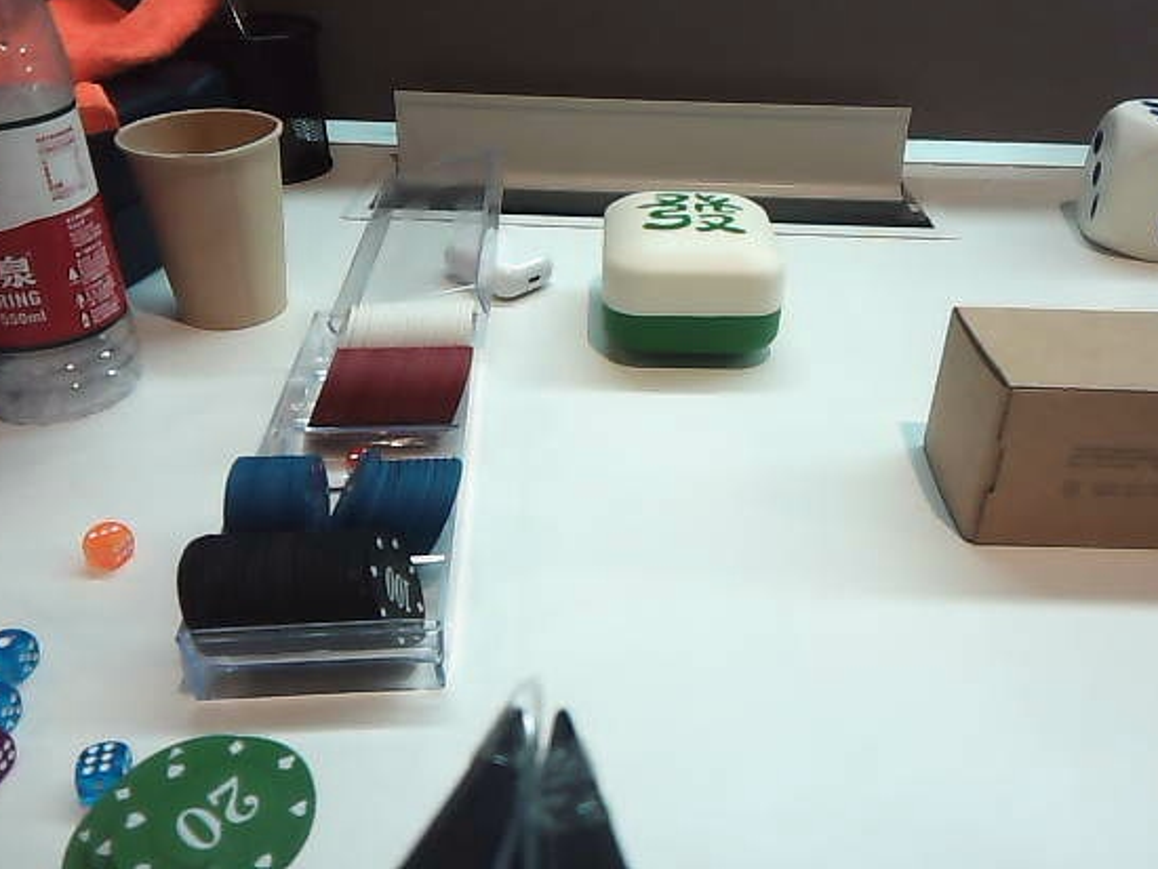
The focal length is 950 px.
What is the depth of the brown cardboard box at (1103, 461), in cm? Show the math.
Actual span ~ 8.9 cm
Edges: (1101, 546), (1108, 312)
Apparent span = sqrt((1108 - 1101)**2 + (546 - 312)**2) = 234 px
Distance = focal length * actual span / apparent span = 950 * 8.9 / 234 = 36.1 cm
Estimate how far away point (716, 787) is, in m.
0.264
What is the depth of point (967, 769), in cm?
27.0
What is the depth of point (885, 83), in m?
0.709
